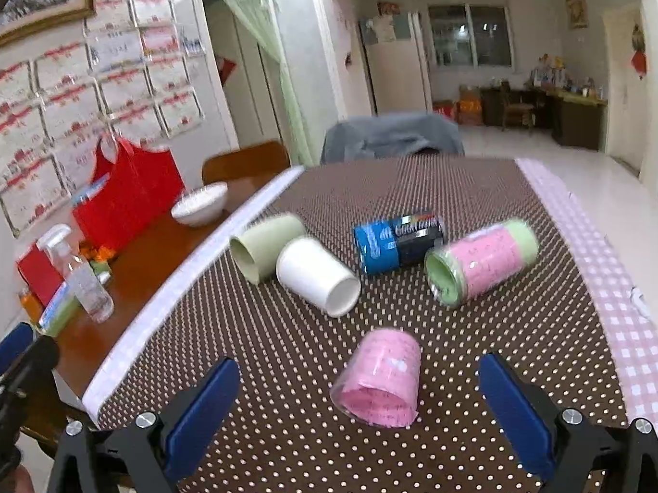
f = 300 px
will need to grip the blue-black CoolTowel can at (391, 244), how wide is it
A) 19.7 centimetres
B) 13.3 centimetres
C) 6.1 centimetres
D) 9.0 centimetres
C) 6.1 centimetres
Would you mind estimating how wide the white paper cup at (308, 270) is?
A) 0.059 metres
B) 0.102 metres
A) 0.059 metres
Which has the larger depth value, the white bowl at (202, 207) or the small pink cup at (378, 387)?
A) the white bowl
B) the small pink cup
A) the white bowl
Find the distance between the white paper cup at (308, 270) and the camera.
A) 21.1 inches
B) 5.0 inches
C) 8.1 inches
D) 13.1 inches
D) 13.1 inches
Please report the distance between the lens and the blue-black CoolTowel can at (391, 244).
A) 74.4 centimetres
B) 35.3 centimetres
B) 35.3 centimetres
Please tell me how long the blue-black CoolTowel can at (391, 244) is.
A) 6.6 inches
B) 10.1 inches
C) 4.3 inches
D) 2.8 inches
C) 4.3 inches
